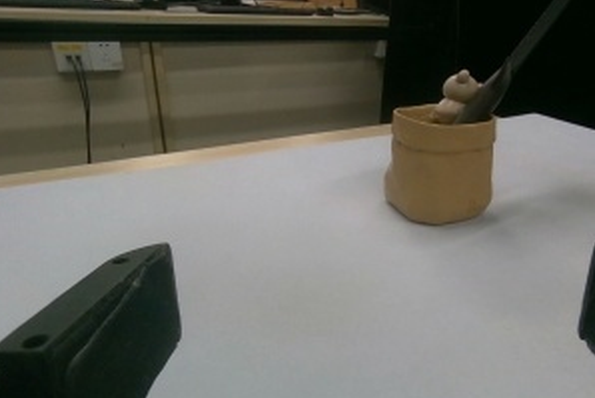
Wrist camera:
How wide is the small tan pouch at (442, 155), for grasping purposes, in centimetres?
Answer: Probably around 7.3 cm.
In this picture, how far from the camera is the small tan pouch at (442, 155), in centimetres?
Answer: Close to 30.3 cm.
